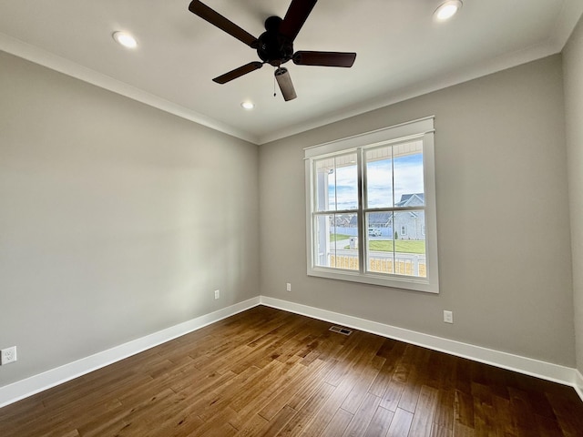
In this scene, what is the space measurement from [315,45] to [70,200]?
8.51 ft

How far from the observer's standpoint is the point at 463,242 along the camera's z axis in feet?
7.74

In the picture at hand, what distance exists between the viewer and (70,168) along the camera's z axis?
7.06ft

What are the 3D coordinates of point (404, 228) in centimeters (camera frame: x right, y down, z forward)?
(134, 11, 278)

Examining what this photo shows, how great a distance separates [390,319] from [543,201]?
184 cm

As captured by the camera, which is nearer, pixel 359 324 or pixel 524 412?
pixel 524 412

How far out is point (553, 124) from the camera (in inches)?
78.4

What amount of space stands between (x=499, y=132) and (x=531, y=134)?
0.72 feet

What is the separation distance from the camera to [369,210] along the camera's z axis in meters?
3.01

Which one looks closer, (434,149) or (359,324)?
(434,149)

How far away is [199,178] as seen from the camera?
321 centimetres

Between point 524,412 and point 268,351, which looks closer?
point 524,412

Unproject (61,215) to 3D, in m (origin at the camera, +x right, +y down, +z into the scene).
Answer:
(-2.06, -0.03, 2.10)

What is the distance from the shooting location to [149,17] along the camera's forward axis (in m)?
1.69

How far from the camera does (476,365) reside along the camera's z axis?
7.20ft

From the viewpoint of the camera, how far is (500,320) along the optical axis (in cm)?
217

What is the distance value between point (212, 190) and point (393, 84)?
2.63m

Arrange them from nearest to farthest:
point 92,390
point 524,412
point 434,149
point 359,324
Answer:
point 524,412
point 92,390
point 434,149
point 359,324

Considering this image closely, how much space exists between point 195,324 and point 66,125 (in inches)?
101

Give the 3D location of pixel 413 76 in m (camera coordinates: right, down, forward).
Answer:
(1.27, -1.48, 2.45)

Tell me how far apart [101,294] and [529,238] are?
4014 mm

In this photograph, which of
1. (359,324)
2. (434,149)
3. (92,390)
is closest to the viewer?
(92,390)

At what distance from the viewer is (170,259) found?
286cm
